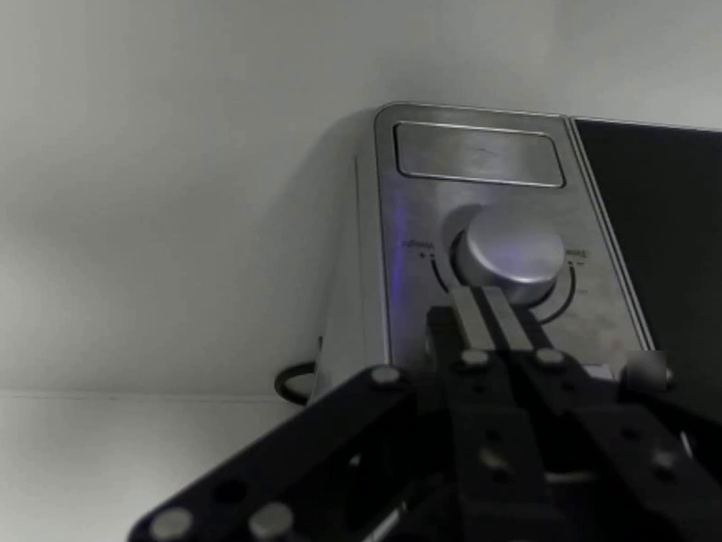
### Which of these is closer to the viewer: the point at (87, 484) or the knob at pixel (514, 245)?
The knob at pixel (514, 245)

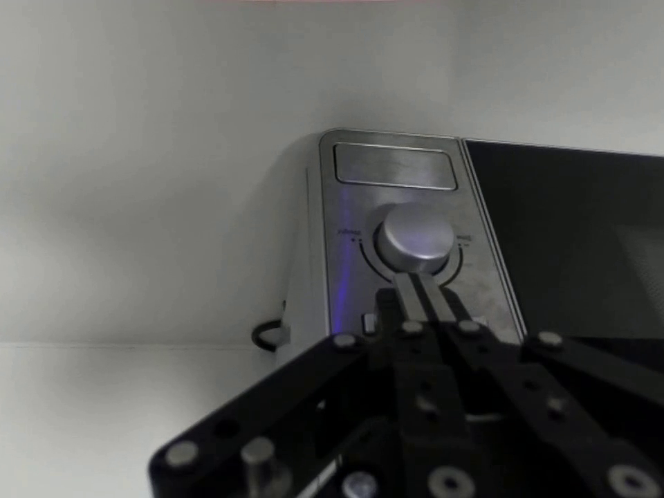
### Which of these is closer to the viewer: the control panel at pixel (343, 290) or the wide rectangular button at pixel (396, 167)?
The control panel

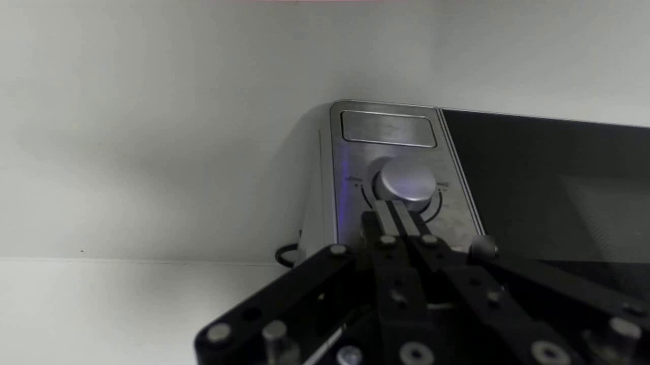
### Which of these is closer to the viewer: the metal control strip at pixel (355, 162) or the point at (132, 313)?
The metal control strip at pixel (355, 162)

